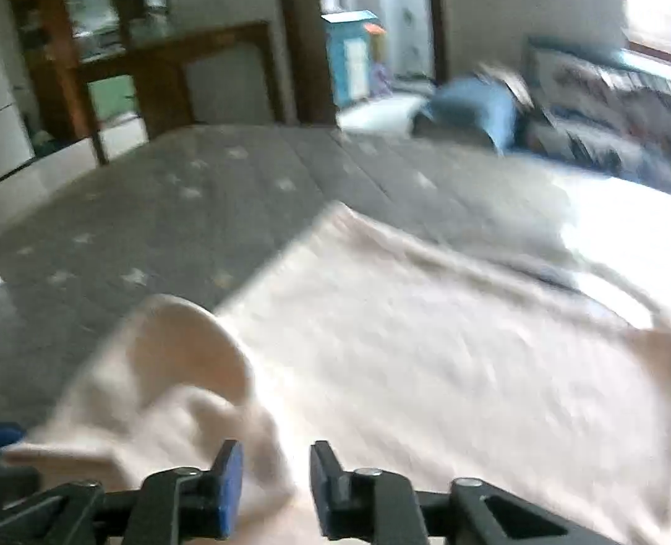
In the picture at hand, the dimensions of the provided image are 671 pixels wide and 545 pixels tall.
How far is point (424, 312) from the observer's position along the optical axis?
281 millimetres

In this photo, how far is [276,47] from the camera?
2271 millimetres

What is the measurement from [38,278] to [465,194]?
0.408 m

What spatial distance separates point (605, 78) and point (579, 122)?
0.235 metres

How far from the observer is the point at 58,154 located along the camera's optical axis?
133.52 inches

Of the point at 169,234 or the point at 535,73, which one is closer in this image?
the point at 169,234

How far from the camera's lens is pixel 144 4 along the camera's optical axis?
268.3 centimetres

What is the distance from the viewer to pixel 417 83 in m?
4.015

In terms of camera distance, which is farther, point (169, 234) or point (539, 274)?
point (169, 234)

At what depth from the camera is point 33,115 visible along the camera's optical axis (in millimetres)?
3615

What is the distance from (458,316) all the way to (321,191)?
0.705ft

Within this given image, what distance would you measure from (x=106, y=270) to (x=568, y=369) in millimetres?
354

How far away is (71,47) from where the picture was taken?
3.371 m

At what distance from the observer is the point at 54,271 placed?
36.8 cm

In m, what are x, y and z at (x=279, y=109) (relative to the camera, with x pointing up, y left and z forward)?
(0.924, 0.292, 2.468)

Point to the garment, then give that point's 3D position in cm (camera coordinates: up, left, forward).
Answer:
(429, 357), at (-4.6, -5.3, 24.9)

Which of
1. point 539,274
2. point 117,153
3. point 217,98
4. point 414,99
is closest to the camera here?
point 539,274

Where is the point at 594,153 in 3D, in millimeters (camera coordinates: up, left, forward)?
(421, -860, 1318)
